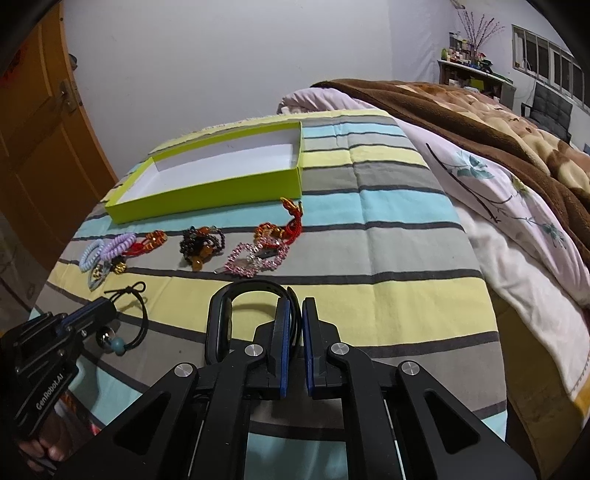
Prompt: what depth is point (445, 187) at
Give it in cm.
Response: 34.9

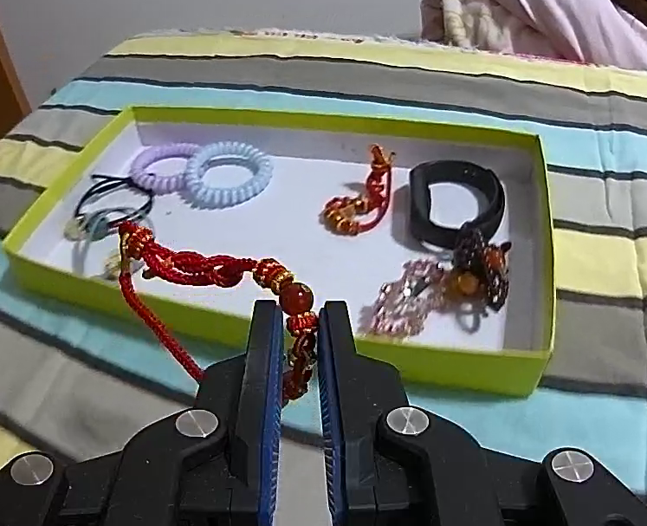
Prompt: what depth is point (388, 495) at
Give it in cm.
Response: 7.0

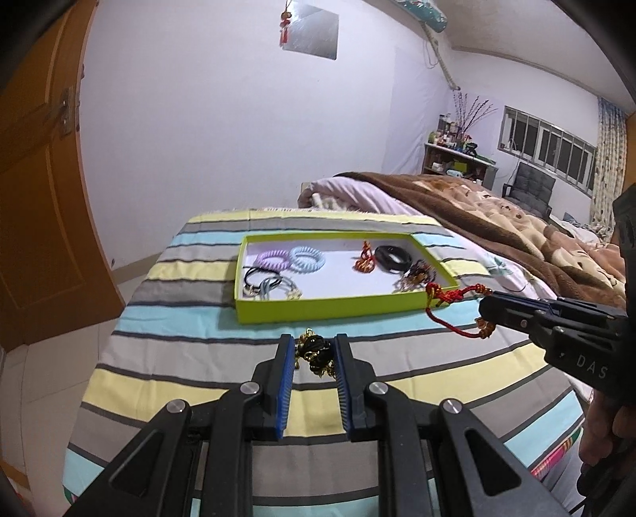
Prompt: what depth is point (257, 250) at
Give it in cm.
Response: 36.7

